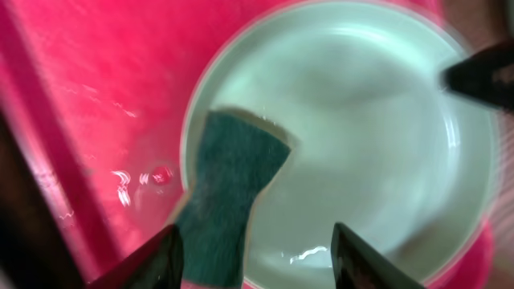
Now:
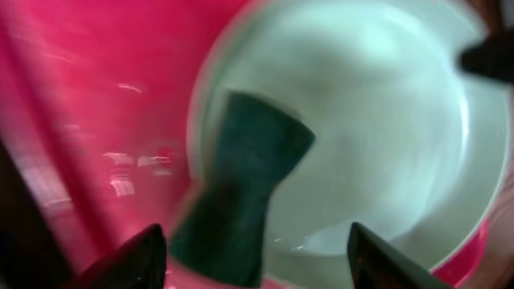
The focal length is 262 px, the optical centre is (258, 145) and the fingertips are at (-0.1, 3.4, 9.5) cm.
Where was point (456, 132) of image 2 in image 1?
[444, 147]
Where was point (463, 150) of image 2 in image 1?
[452, 163]
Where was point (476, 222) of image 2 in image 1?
[468, 233]
